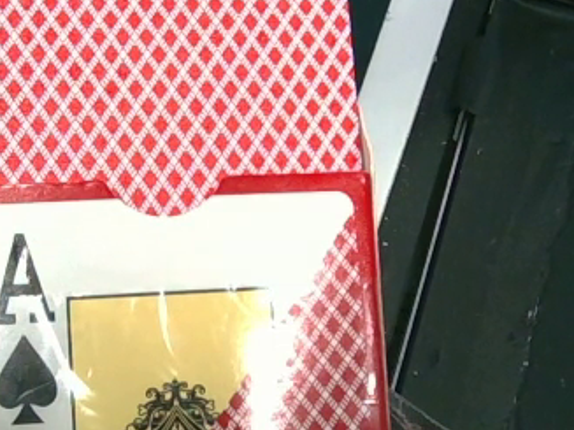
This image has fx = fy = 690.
In this picture, how far from the camera is the spot at x=523, y=429?
37.5 centimetres

How far would I have to move to get from the spot at x=471, y=299 to the spot at x=327, y=139 in a straight line?
30.7 centimetres

Which one's further back, the spot at x=397, y=123 or the spot at x=120, y=341?
the spot at x=397, y=123

Looking at this photo, what's the depth of the spot at x=327, y=139?
11.4 centimetres

